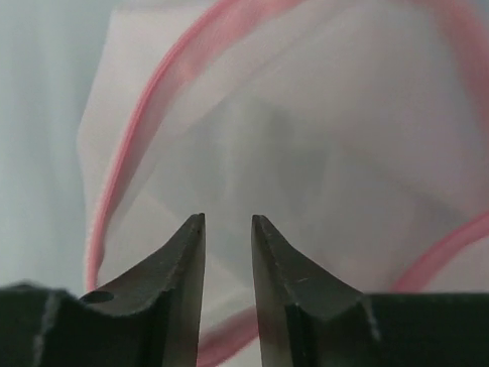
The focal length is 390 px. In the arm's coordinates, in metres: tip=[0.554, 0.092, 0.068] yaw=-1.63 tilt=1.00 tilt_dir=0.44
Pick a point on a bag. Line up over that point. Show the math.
Bag: at (324, 92)
Going straight down, the gripper lands at: (293, 202)
Gap right in the image ≈ 0.016 m
Gap up in the image ≈ 0.052 m
Image right, in the arm's axes = (cos(yaw), sin(yaw)) = (cos(-1.63), sin(-1.63)) = (-0.059, -0.998)
Image up, in the arm's axes = (-sin(yaw), cos(yaw)) = (0.998, -0.059)
Move = gap right × image right + gap up × image up = 0.016 × (-0.059, -0.998) + 0.052 × (0.998, -0.059) = (0.051, -0.019) m
New position = tip + move = (0.554, 0.092) + (0.051, -0.019) = (0.605, 0.073) m
Distance to move = √(0.051² + (-0.019)²) = 0.054 m
Lined up to begin with (within 0.02 m)? 0.054 ≥ 0.02, so no
